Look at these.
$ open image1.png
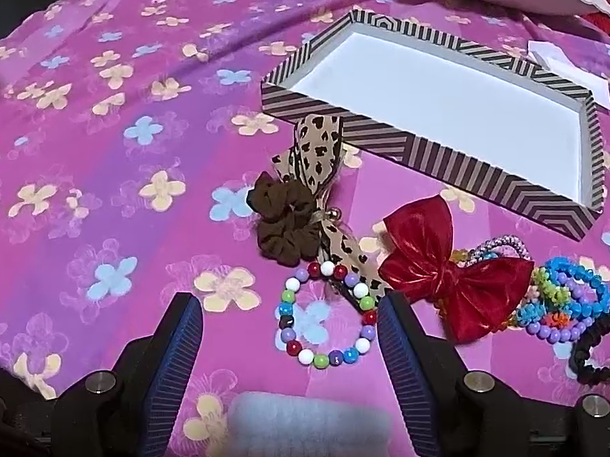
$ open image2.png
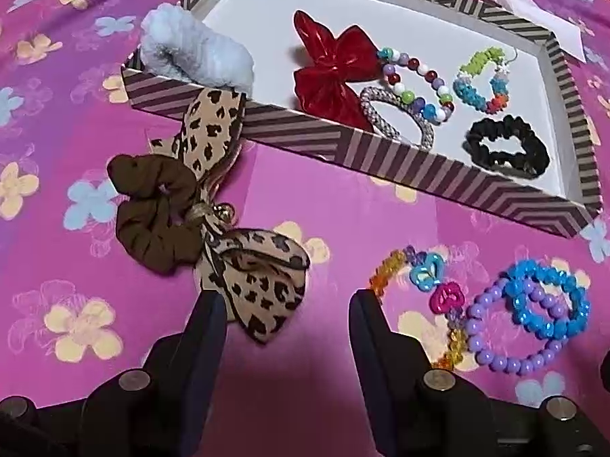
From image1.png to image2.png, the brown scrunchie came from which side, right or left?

Right.

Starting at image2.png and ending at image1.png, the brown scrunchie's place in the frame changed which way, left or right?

Right.

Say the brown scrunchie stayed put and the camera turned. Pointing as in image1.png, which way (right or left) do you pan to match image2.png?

Right.

